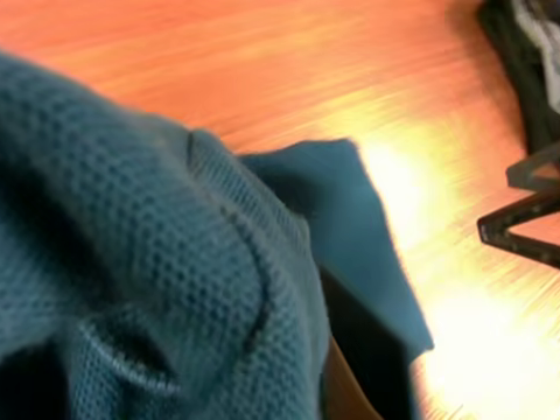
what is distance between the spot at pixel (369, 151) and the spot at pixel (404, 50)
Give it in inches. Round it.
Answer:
5 in
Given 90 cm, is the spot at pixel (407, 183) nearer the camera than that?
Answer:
yes
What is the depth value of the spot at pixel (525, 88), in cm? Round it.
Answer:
42 cm
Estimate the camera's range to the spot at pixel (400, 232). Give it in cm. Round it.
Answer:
34 cm
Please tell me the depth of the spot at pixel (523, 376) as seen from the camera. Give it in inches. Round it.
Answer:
14 in
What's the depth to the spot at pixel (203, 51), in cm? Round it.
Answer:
30 cm
